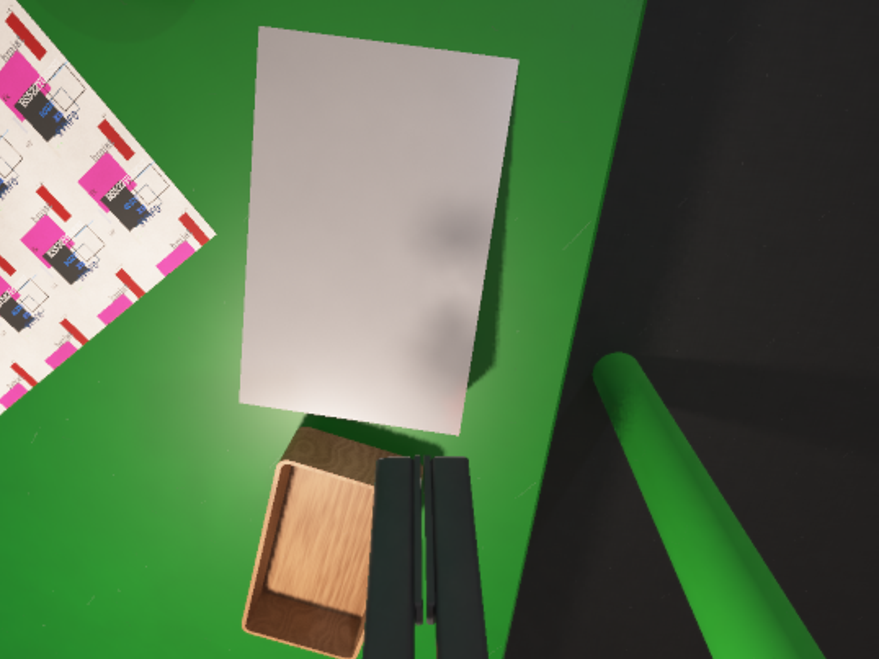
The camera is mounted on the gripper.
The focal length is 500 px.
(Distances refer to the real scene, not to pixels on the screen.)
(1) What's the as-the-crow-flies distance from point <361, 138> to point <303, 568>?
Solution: 29.1 cm
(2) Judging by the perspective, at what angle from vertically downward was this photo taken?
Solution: 24 degrees
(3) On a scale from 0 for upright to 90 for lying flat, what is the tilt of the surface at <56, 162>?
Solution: 90 degrees
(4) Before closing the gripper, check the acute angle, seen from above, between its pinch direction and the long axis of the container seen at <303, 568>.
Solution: 72 degrees
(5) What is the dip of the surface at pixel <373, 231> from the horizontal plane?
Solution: 13 degrees
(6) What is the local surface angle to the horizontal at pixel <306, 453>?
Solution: 90 degrees
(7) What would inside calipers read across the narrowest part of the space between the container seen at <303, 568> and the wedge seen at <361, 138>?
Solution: 3.8 cm
